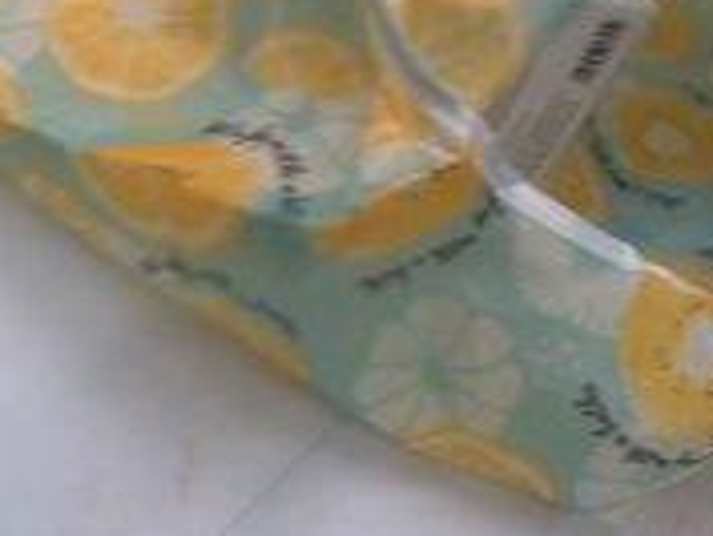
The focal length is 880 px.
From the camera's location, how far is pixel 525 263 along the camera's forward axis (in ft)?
0.678

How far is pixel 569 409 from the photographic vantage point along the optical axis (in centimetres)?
21.7

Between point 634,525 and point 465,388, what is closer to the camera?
point 465,388

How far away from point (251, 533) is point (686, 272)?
17.4 cm

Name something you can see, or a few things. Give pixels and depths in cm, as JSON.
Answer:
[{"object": "bag", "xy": [396, 106], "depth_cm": 20.3}]

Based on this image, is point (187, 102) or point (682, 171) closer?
point (187, 102)

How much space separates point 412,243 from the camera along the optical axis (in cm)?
20.3

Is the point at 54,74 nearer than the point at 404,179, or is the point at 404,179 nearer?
the point at 404,179

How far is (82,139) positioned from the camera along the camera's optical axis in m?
0.213

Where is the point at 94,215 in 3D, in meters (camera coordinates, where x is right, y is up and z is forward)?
(-0.068, 0.014, 0.221)

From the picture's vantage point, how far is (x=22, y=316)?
233 millimetres

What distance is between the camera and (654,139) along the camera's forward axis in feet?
1.122

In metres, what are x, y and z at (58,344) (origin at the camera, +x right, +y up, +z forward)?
(-0.082, -0.021, 0.232)

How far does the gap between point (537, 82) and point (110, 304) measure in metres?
0.141

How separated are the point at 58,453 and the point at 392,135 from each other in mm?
114

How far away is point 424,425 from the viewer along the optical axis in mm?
226

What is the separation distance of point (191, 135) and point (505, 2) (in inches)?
3.04

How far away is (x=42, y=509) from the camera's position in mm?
205
